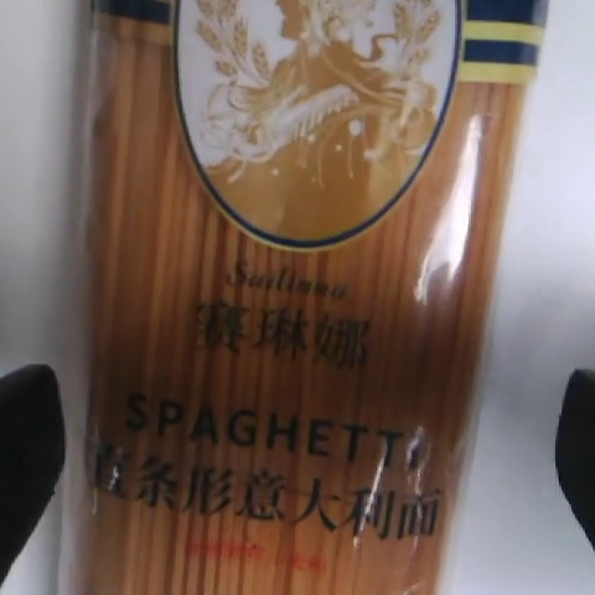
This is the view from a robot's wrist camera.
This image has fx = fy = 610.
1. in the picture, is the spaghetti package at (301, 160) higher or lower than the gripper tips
In the picture, the spaghetti package at (301, 160) appears higher than the gripper tips.
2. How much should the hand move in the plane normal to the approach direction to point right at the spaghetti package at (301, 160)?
Move 1 millimetre to the left and 53 millimetres up.
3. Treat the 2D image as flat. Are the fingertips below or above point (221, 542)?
The fingertips appear above point (221, 542) in the 2D image.
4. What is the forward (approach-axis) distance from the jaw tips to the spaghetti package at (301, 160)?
The spaghetti package at (301, 160): 17 millimetres.
